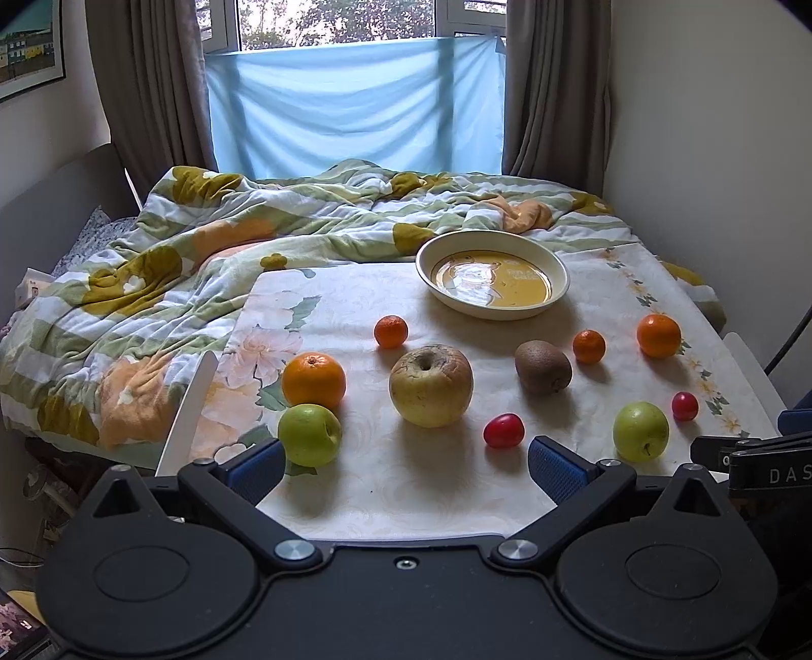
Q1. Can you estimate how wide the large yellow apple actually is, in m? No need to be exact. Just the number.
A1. 0.07

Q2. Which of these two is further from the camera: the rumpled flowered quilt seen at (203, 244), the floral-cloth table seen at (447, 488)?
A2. rumpled flowered quilt

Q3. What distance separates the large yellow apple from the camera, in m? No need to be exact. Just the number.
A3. 0.29

